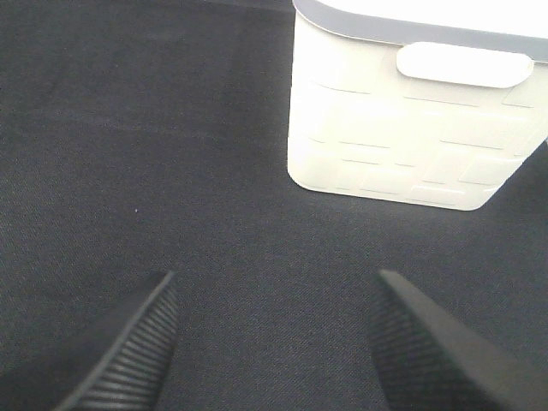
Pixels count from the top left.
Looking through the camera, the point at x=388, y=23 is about 288 mm away.
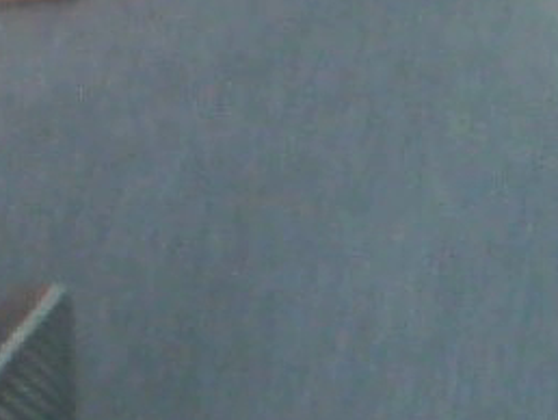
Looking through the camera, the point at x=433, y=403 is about 355 mm away.
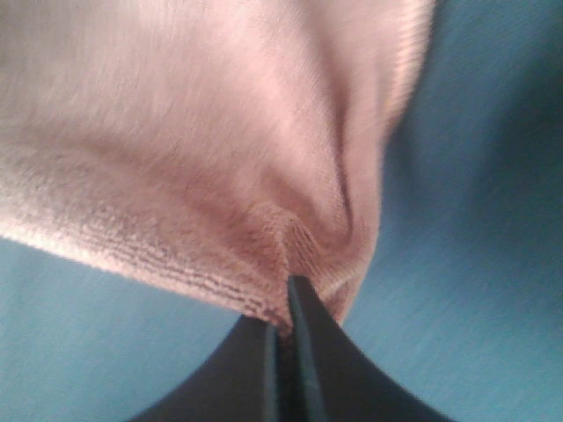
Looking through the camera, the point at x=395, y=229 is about 213 mm away.
